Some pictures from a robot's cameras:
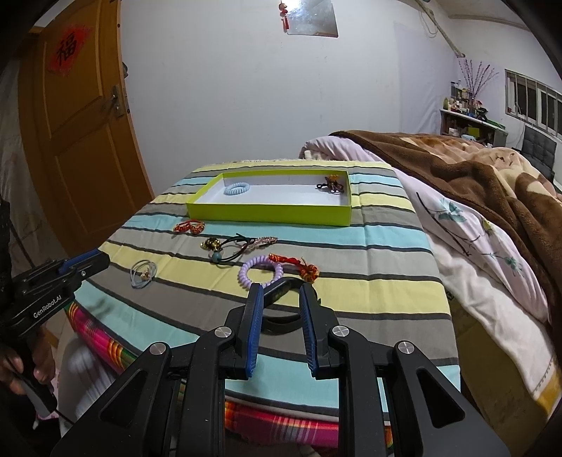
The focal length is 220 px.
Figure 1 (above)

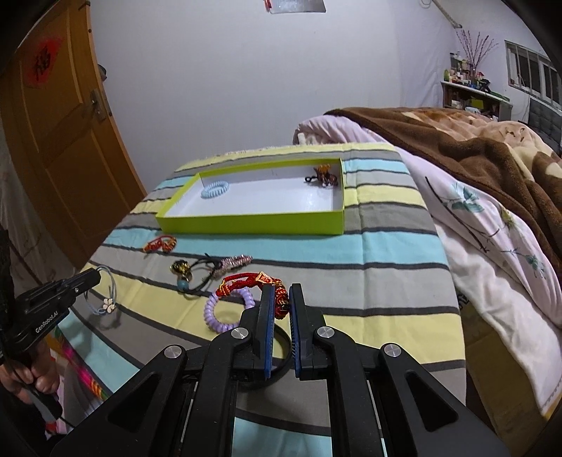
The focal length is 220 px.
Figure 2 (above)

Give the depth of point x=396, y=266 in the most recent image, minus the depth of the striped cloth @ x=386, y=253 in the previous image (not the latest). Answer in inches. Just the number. -2.3
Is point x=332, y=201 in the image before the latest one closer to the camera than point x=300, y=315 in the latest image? No
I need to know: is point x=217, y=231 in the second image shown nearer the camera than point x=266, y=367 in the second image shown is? No
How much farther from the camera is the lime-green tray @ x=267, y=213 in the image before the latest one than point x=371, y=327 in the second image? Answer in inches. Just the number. 6.7
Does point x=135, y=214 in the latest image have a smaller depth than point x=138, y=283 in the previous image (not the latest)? No
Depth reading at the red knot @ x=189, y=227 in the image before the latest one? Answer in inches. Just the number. 13.8
